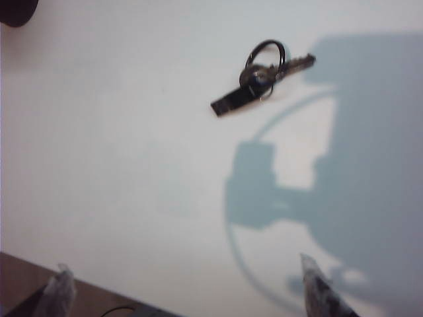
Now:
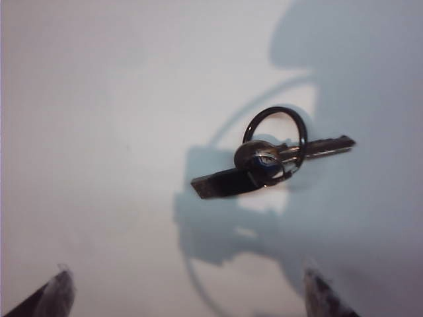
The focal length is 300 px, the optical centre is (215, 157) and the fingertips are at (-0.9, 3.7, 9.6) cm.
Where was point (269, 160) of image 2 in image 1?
[263, 77]
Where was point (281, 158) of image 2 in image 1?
[270, 75]
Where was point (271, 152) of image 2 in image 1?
[263, 71]
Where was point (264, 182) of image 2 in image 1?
[259, 91]
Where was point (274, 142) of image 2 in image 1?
[265, 65]
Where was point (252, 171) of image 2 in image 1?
[251, 85]
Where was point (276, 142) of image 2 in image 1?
[266, 66]
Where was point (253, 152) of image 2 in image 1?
[252, 72]
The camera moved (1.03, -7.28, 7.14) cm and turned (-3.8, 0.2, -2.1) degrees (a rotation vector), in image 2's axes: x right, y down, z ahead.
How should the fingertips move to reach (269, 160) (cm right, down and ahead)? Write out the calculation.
Match in image 1: (263, 77)
Lens distortion: small
Without the rotation = (263, 77) rotated by (3.8, -0.2, 2.1) degrees = (266, 57)
Disparity in y = 57 - 160 = -103 px
Pixels from centre = 57 - 157 = -100 px
Depth = (focal length · move down - pixels from centre · move ahead) / disparity = (300 · (-7.28) - (-100) · 7.14) / (-103) = (-2184 - (-714)) / (-103) = -1470 / (-103) = 14.3 cm
Right of the camera = (x - centre x) · depth / focal length = (269 - 215) · 14.3 / 300 = 2.6 cm
Down from the camera = (y - centre y) · depth / focal length = (160 - 157) · 14.3 / 300 = 0.1 cm
Offset = (right, down, depth) - fingertips = (2.6, 0.1, 14.3) - (-0.9, 3.7, 9.6) = (3.5, -3.6, 4.7) cm
Would closing now pinch that exact spot? no
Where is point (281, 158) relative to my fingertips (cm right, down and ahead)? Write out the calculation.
Match in image 1: (270, 75)
Lens distortion: small
Without the rotation = (270, 75) rotated by (3.8, -0.2, 2.1) degrees = (273, 55)
Disparity in y = 55 - 158 = -103 px
Pixels from centre = 55 - 157 = -102 px
Depth = (focal length · move down - pixels from centre · move ahead) / disparity = (300 · (-7.28) - (-102) · 7.14) / (-103) = (-2184 - (-728.28)) / (-103) = -1455.72 / (-103) = 14.1 cm
Right of the camera = (x - centre x) · depth / focal length = (281 - 215) · 14.1 / 300 = 3.1 cm
Down from the camera = (y - centre y) · depth / focal length = (158 - 157) · 14.1 / 300 = 0.0 cm
Offset = (right, down, depth) - fingertips = (3.1, 0.0, 14.1) - (-0.9, 3.7, 9.6) = (4.0, -3.7, 4.5) cm
Would closing now pinch that exact spot? no
